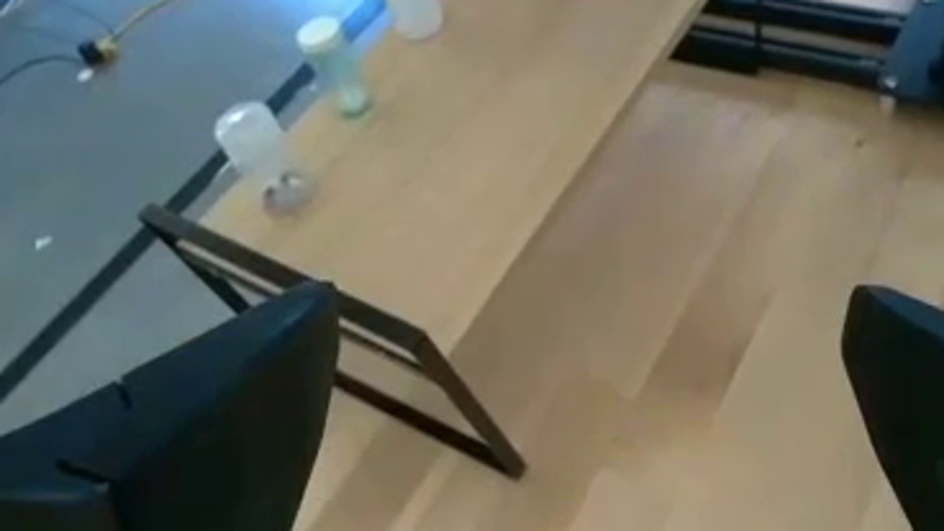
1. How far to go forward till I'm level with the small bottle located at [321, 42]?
38.8 cm
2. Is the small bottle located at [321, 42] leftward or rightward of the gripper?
left
